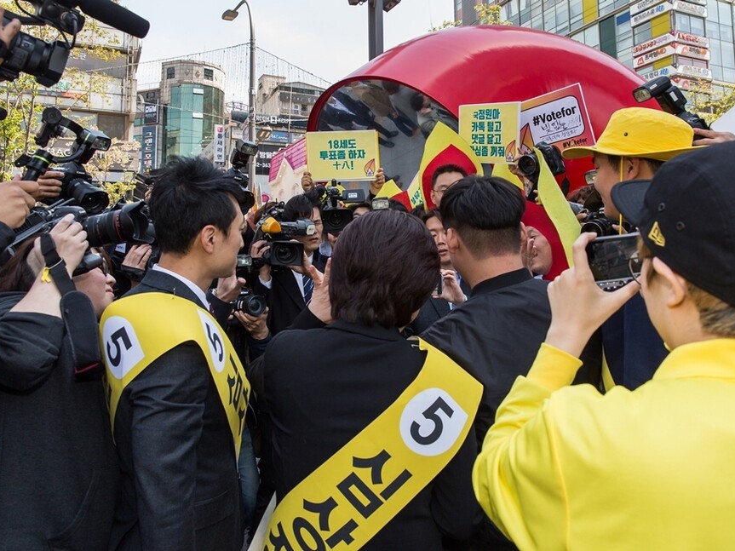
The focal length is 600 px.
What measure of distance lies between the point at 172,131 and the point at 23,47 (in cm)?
5562

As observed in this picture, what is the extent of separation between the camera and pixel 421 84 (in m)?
5.48

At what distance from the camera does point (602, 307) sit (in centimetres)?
133

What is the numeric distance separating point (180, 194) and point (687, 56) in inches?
1523

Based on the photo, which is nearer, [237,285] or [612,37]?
[237,285]

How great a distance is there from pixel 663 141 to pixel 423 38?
4207 mm

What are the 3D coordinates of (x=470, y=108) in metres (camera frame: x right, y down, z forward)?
(0.84, -1.37, 4.92)

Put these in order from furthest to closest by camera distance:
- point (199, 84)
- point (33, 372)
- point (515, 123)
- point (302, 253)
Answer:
point (199, 84) → point (515, 123) → point (302, 253) → point (33, 372)

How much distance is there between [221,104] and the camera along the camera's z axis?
2194 inches

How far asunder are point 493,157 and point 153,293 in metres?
3.54

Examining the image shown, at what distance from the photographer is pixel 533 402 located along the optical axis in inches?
49.3

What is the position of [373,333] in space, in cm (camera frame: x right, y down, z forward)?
(2, 17, 181)

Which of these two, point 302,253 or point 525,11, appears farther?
point 525,11

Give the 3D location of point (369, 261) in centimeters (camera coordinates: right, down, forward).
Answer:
(1, -5, 187)

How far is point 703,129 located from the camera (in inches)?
123

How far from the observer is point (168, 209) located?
221 centimetres

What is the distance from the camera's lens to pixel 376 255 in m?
1.88

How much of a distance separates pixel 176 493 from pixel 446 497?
81 centimetres

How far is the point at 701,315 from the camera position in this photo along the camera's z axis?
3.61ft

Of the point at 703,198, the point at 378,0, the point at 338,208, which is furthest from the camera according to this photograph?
the point at 378,0

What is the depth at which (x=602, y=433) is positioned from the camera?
3.39ft

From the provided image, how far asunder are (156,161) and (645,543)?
52.8m
